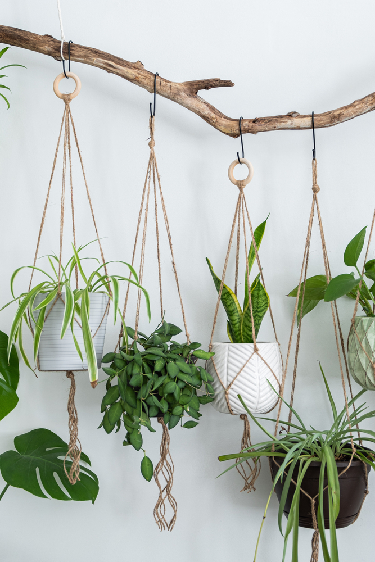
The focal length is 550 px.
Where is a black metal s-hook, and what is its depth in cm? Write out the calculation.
Location: (313, 137)
Endpoints: (312, 111), (314, 159)
Apparent size = sqrt((314 - 312)**2 + (159 - 111)**2) = 48 px
True size ~ 9.4 cm
Depth = focal length * true size / apparent size = 550 * 9.4 / 48 = 107.7 cm
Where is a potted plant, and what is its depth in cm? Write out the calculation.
Location: (241, 348)
Endpoints: (243, 412), (265, 220)
Apparent size = sqrt((265 - 243)**2 + (412 - 220)**2) = 193 px
True size ~ 35.9 cm
Depth = focal length * true size / apparent size = 550 * 35.9 / 193 = 102.3 cm
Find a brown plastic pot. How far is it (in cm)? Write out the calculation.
Location: (312, 488)
Endpoints: (276, 493), (365, 491)
Apparent size = sqrt((365 - 276)**2 + (493 - 491)**2) = 89 px
True size ~ 15.6 cm
Depth = focal length * true size / apparent size = 550 * 15.6 / 89 = 96.4 cm
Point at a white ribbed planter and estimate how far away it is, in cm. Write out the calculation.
Location: (66, 346)
Endpoints: (41, 370), (104, 294)
Apparent size = sqrt((104 - 41)**2 + (370 - 294)**2) = 99 px
True size ~ 18.0 cm
Depth = focal length * true size / apparent size = 550 * 18.0 / 99 = 100.0 cm
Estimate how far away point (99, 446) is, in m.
1.166
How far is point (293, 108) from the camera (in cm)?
116.8
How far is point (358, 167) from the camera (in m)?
1.144
